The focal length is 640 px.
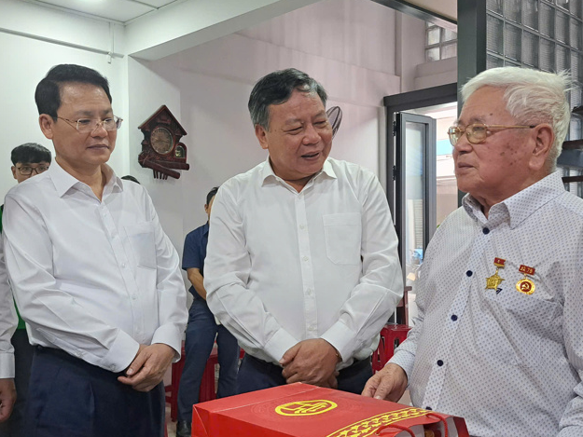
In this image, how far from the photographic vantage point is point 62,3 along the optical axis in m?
4.32

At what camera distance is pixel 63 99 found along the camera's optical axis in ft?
6.66

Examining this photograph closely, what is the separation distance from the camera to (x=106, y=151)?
208 centimetres

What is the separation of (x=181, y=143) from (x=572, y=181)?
9.30 ft

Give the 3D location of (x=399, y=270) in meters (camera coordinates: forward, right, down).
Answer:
(2.11, 0.35, 0.17)

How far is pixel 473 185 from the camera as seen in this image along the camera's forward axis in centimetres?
150

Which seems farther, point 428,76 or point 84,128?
point 428,76

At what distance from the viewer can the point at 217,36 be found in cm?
440

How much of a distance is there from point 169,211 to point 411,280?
3687mm

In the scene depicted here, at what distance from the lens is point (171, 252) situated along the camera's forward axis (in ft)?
7.43

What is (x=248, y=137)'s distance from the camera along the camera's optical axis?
5.81 meters

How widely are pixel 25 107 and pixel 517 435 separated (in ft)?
12.7

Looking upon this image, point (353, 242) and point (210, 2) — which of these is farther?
point (210, 2)

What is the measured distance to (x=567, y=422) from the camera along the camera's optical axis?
1.25m

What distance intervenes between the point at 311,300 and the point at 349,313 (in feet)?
0.47

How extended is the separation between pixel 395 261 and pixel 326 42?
491cm

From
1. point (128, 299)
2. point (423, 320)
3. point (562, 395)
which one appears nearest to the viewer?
point (562, 395)

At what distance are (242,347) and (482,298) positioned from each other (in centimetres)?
88

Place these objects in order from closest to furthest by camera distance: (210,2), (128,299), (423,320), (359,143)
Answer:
(423,320) < (128,299) < (210,2) < (359,143)

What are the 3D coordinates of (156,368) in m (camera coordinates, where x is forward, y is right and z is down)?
(1.89, -0.41, 0.46)

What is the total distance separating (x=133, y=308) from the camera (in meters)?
1.99

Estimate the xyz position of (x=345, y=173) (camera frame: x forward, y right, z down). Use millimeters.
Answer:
(2205, 183, -153)

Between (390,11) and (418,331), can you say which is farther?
(390,11)
